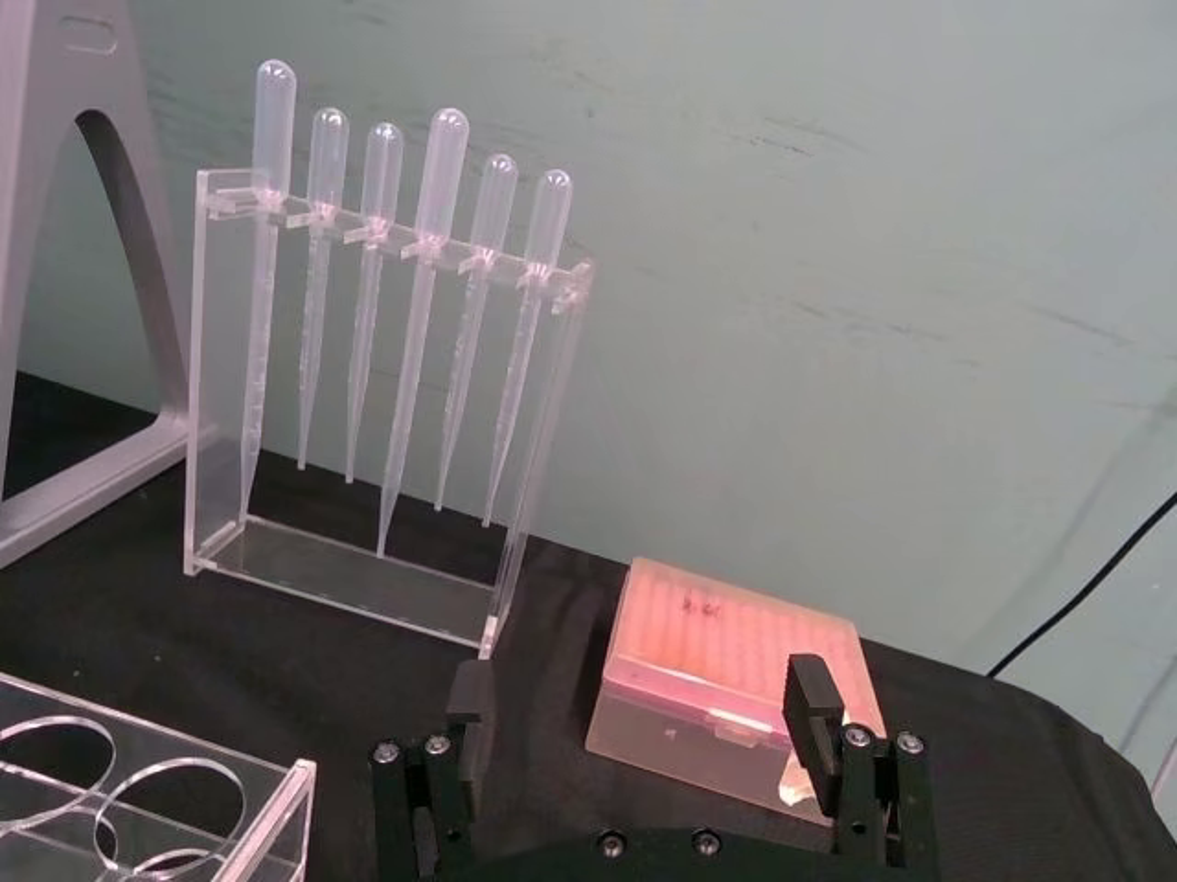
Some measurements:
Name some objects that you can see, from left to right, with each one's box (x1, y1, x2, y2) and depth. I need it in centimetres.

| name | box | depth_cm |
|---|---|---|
| clear acrylic pipette stand | [184, 62, 594, 658] | 35.8 |
| clear plastic transfer pipette | [239, 61, 296, 522] | 27.4 |
| clear plastic transfer pipette | [298, 108, 349, 470] | 28.4 |
| clear plastic transfer pipette | [346, 121, 403, 483] | 28.0 |
| clear plastic transfer pipette | [377, 108, 469, 555] | 27.4 |
| clear plastic transfer pipette | [434, 154, 517, 511] | 28.5 |
| clear plastic transfer pipette | [484, 169, 572, 526] | 28.4 |
| pink pipette tip box | [587, 559, 885, 821] | 29.0 |

